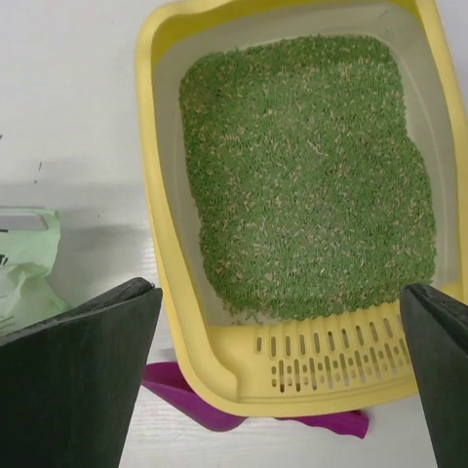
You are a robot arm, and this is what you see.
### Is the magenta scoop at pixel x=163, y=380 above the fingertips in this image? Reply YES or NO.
NO.

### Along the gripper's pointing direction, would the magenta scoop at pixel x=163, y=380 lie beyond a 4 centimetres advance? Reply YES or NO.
YES

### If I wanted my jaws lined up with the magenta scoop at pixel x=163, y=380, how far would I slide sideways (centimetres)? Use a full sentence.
The lateral offset of the magenta scoop at pixel x=163, y=380 from the gripper fingertips is 11.1 centimetres left.

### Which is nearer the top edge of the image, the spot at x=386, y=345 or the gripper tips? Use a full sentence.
The gripper tips are closer to the top edge than the spot at x=386, y=345.

